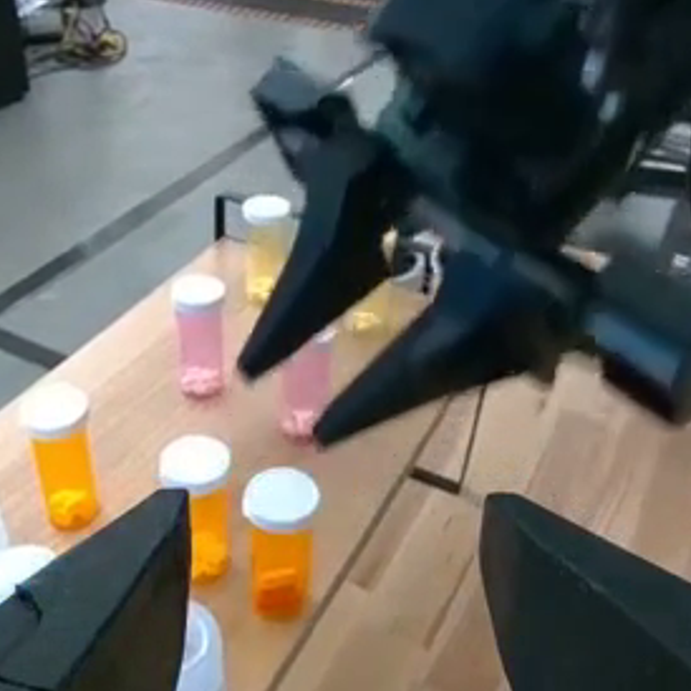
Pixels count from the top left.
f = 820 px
Determine the physical width of the white cap near (281, 493). (Unit: centimeters) Format: JSON
Answer:
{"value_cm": 2.7}
Is the white cap near (281, 493) or the pink bottle near (197, 291) the nearer one? Format: JSON
Answer:
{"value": "white cap"}
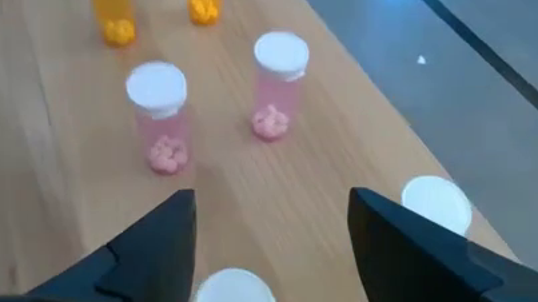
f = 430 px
Determine the physical width of the pink medicine bottle near (156, 88). (Unit: centimeters) Format: JSON
Answer:
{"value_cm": 2.3}
Is the pink medicine bottle near (156, 88) or the white cap near (435, 199) the nearer one? Format: JSON
Answer:
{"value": "white cap"}
